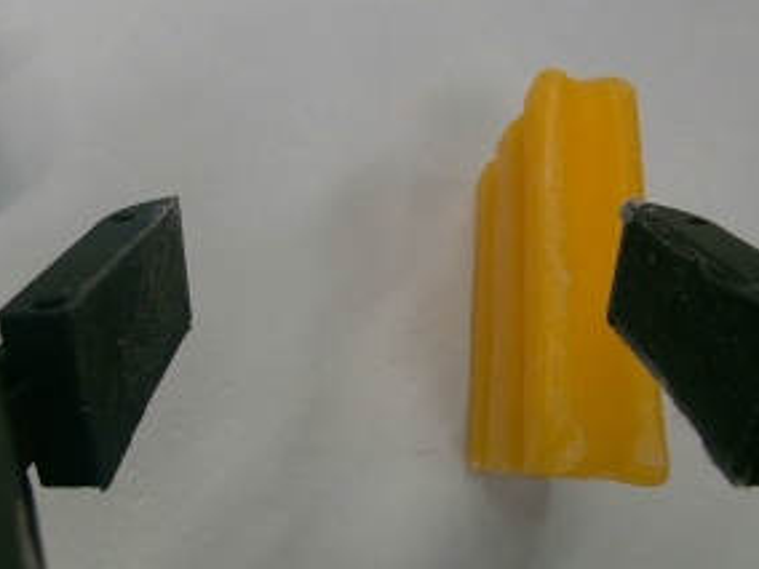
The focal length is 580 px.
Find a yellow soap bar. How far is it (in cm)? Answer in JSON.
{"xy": [565, 399], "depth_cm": 13.2}
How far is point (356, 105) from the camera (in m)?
0.23
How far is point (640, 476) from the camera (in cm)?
12.7
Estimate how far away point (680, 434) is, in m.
0.19
